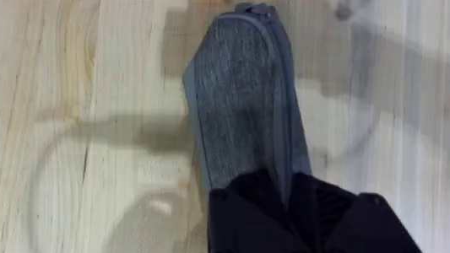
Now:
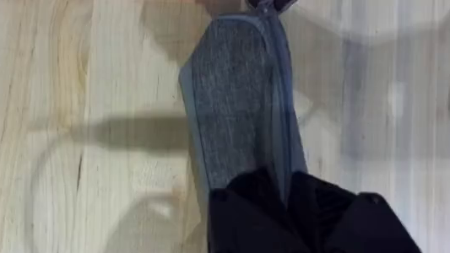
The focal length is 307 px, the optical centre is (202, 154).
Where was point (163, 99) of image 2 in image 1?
[169, 92]
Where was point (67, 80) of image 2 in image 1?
[74, 71]
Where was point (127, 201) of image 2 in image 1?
[132, 192]
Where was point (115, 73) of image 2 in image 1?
[122, 65]
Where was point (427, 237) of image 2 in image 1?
[432, 234]
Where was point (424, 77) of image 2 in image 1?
[432, 73]
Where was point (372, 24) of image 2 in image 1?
[381, 19]
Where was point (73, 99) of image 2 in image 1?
[80, 90]
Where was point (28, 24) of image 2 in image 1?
[35, 14]
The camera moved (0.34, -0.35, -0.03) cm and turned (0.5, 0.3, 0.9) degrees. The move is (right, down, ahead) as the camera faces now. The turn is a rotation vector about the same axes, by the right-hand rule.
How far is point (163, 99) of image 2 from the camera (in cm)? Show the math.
Same point in image 1: (169, 92)
Lens distortion: small
Corrected for the turn = (169, 92) rotated by (-0.5, -0.3, -0.9) degrees = (166, 95)
Parallax in y = 95 − 99 = -4 px, too small to triangulate
Depth by eye ≈ 26.9 cm
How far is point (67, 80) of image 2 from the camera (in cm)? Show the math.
Same point in image 1: (74, 71)
Lens distortion: small
Corrected for the turn = (74, 71) rotated by (-0.5, -0.3, -0.9) degrees = (71, 76)
Parallax in x = 71 − 67 = 4 px, too small to triangulate
Depth by eye ≈ 26.3 cm
